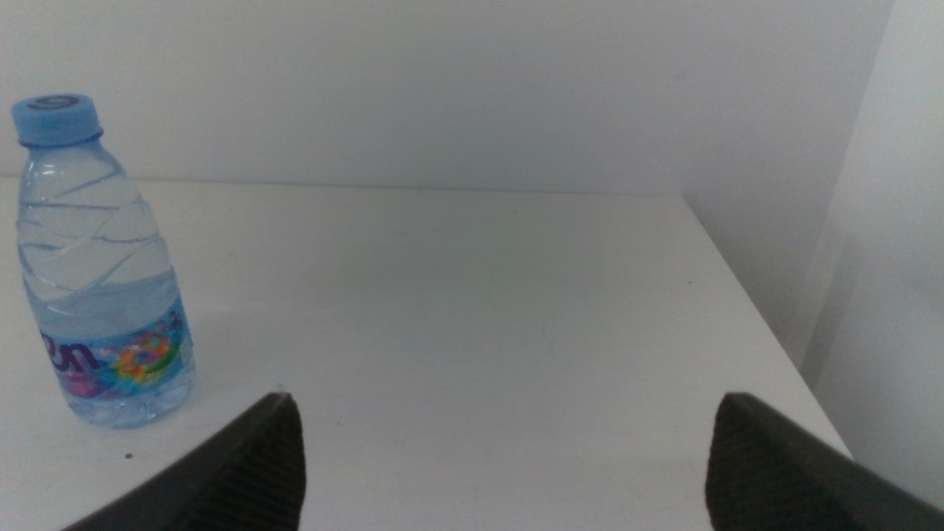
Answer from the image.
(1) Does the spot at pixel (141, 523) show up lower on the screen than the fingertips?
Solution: yes
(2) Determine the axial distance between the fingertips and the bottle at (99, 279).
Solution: 18.3cm
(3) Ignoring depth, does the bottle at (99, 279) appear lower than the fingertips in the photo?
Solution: no
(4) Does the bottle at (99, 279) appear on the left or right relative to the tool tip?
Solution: left
